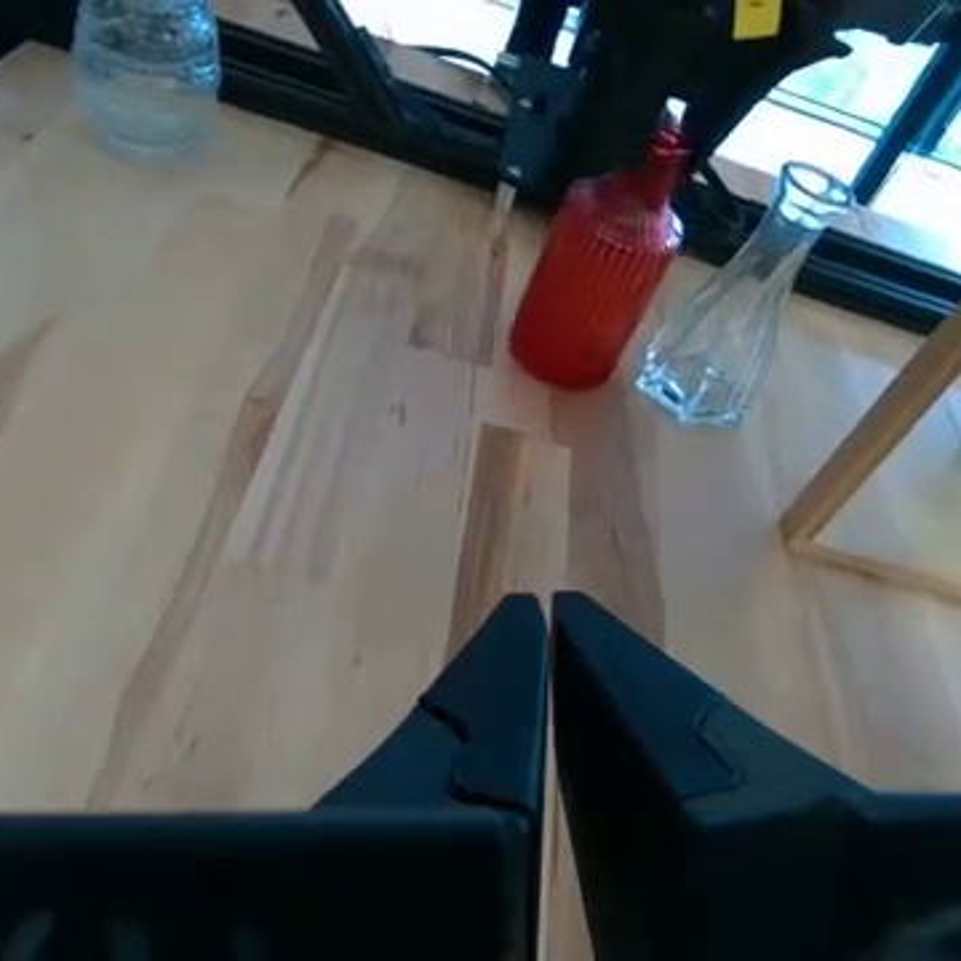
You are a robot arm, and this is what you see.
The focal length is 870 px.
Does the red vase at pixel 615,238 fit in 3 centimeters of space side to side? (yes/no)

No

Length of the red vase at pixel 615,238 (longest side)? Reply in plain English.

Around 13.2 centimeters long.

